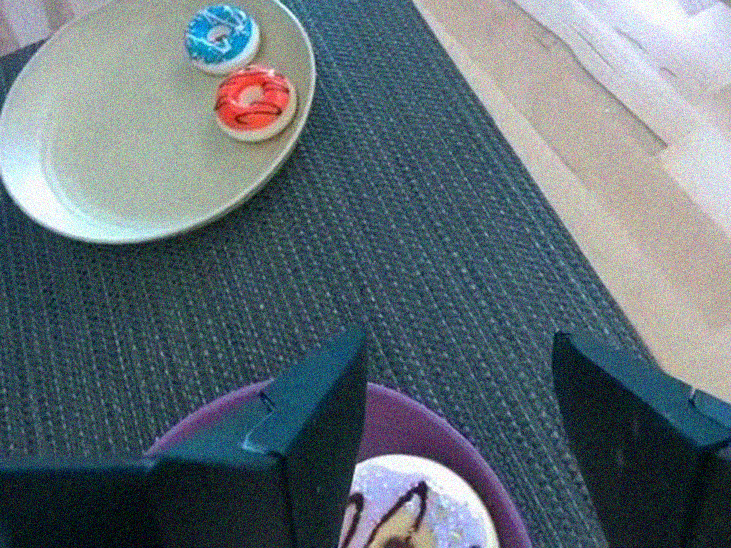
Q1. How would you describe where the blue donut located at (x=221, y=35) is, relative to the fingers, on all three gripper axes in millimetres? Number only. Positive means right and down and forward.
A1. -140, -88, 255

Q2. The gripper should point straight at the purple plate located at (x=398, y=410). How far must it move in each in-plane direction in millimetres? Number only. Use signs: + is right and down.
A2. -22, 77

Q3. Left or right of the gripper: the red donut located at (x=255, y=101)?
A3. left

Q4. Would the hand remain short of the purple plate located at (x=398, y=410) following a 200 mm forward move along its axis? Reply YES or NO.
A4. NO

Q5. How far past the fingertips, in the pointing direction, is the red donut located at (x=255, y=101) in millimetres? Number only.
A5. 217

